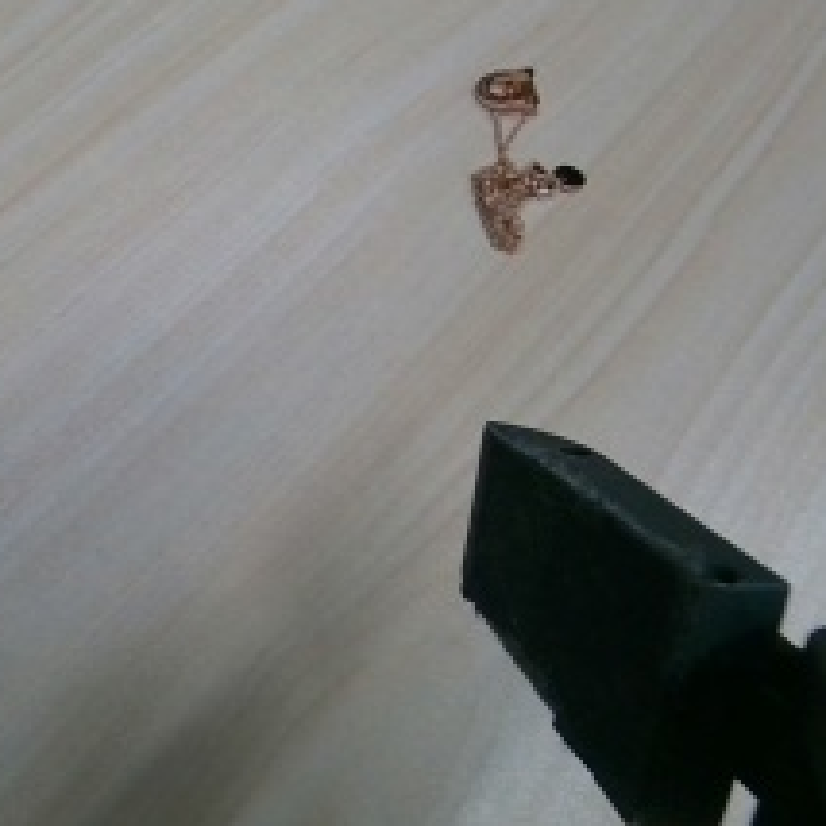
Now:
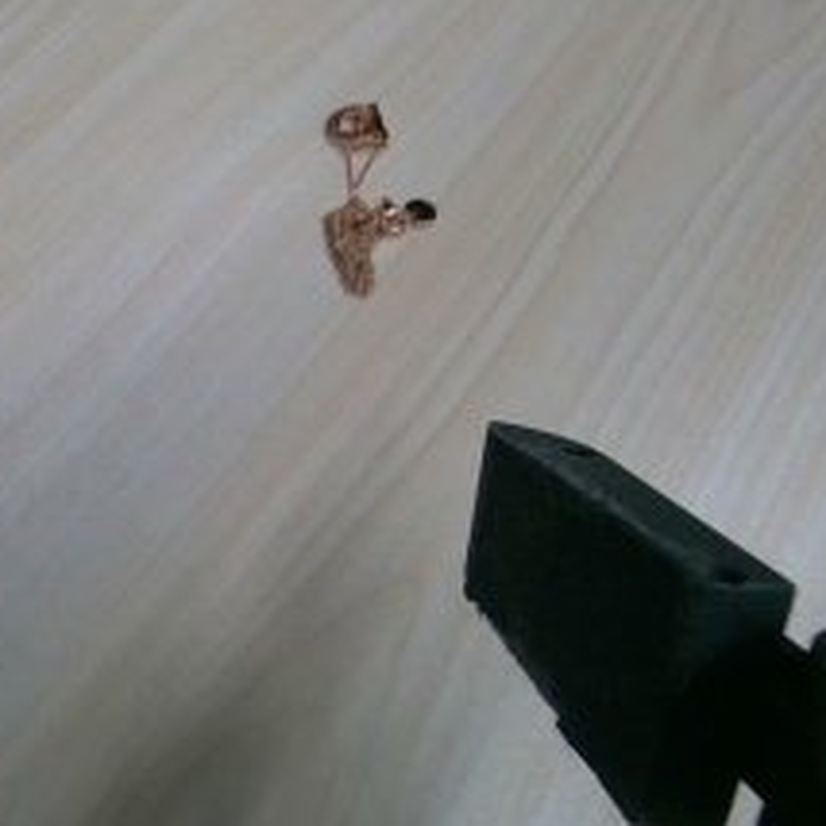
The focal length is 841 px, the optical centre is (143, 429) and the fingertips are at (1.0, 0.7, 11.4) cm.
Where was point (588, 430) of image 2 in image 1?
[731, 403]
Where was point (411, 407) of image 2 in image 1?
[557, 360]
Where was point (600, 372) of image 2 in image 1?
[747, 345]
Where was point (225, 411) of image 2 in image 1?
[373, 348]
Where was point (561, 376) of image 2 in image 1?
[708, 345]
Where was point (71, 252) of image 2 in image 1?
[220, 187]
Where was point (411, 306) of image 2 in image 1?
[558, 266]
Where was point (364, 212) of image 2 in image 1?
[513, 172]
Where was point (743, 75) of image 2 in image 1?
out of view
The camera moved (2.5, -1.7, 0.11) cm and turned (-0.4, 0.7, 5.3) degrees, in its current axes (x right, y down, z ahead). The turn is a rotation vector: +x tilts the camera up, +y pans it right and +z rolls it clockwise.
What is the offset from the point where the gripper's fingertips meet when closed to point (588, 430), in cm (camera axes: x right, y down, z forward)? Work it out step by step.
Match in image 1: (731, 403)
Lens distortion: small
Corrected for the turn = (731, 403) rotated by (0.4, -0.7, -5.3) degrees = (711, 344)
Parallax in x = 711 - 588 = 123 px
Pixels from centre = 711 - 143 = 568 px
Depth = (focal length * move right - pixels from centre * move ahead) / parallax = (841 * 2.5 - 568 * 0.11) / 123 = (2102.5 - 62.48) / 123 = 2040.02 / 123 = 16.6 cm
Right of the camera = (x - centre x) * depth / focal length = (588 - 143) * 16.6 / 841 = 8.8 cm
Down from the camera = (y - centre y) * depth / focal length = (430 - 429) * 16.6 / 841 = 0.0 cm
Offset = (right, down, depth) - fingertips = (8.8, 0.0, 16.6) - (1.0, 0.7, 11.4) = (7.8, -0.7, 5.2) cm
Between the fingers? no
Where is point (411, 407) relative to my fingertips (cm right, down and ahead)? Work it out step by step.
Match in image 1: (557, 360)
Lens distortion: small
Corrected for the turn = (557, 360) rotated by (0.4, -0.7, -5.3) degrees = (536, 317)
Parallax in x = 536 - 411 = 125 px
Pixels from centre = 536 - 143 = 393 px
Depth = (focal length * move right - pixels from centre * move ahead) / parallax = (841 * 2.5 - 393 * 0.11) / 125 = (2102.5 - 43.23) / 125 = 2059.27 / 125 = 16.5 cm
Right of the camera = (x - centre x) * depth / focal length = (411 - 143) * 16.5 / 841 = 5.3 cm
Down from the camera = (y - centre y) * depth / focal length = (407 - 429) * 16.5 / 841 = -0.4 cm
Offset = (right, down, depth) - fingertips = (5.3, -0.4, 16.5) - (1.0, 0.7, 11.4) = (4.3, -1.1, 5.1) cm
Between the fingers? no
